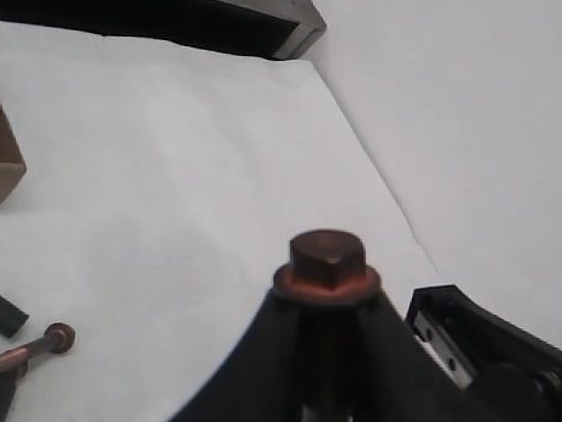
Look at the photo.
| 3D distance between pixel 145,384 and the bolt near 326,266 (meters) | 0.396 |
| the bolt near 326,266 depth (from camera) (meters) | 0.104 |
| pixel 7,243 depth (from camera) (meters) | 0.454 |
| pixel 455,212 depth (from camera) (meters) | 0.823 |
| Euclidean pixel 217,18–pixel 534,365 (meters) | 0.672 |
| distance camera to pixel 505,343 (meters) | 0.208 |
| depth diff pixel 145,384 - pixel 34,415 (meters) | 0.061 |
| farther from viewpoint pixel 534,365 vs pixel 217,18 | pixel 217,18 |
